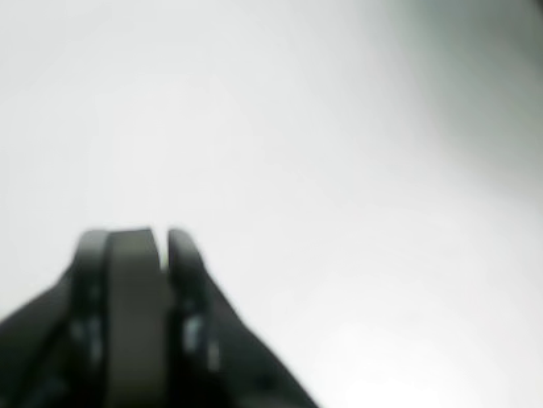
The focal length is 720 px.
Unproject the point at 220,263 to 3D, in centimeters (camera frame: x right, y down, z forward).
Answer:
(-1.2, 1.4, 16.8)

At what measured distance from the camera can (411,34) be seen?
0.641 ft

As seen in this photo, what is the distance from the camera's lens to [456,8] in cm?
20.1

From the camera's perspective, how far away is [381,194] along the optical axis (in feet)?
0.603

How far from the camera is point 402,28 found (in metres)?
0.195

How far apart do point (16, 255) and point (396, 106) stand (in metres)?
0.100

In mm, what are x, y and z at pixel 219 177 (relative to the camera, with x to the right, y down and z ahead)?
(-13, -6, 172)

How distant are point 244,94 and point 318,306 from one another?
54 mm

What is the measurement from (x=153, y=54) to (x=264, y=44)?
1.08 inches

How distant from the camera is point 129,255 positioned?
0.339 feet

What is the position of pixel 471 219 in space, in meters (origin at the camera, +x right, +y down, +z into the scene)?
(0.047, 0.005, 0.190)

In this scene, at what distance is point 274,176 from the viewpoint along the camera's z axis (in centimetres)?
17.6

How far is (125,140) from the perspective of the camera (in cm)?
16.7

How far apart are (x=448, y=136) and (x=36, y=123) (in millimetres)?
101

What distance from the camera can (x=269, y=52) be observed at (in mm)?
182

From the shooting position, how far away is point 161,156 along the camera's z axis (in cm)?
16.9
